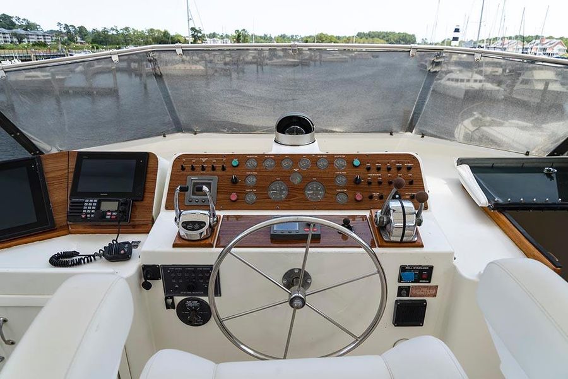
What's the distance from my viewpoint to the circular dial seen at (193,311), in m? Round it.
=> About 1.47 m.
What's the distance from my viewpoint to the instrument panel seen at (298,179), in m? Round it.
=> About 1.62 m.
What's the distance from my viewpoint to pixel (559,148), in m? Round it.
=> About 2.17 m.
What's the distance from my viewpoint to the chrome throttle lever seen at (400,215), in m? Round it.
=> About 1.38 m.
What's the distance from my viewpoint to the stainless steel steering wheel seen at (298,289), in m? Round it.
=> About 1.23 m.
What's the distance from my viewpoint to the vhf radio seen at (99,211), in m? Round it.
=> About 1.58 m.
